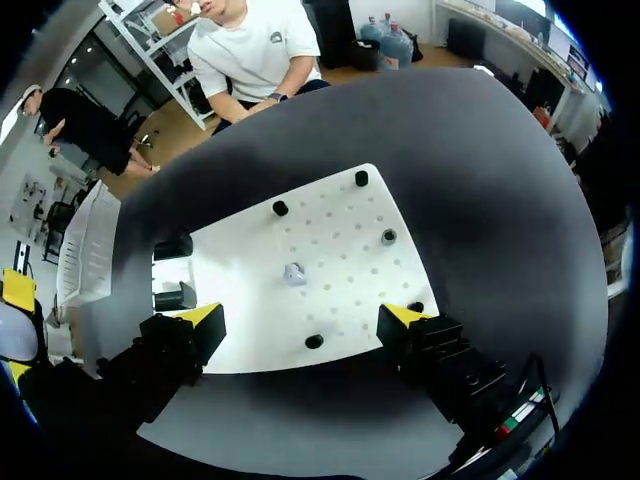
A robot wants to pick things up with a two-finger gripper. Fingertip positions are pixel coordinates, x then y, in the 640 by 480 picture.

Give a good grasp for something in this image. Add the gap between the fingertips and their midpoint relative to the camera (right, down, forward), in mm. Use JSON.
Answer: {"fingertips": [[291, 299], [311, 259]], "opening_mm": 36, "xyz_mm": [-5, 37, 166]}

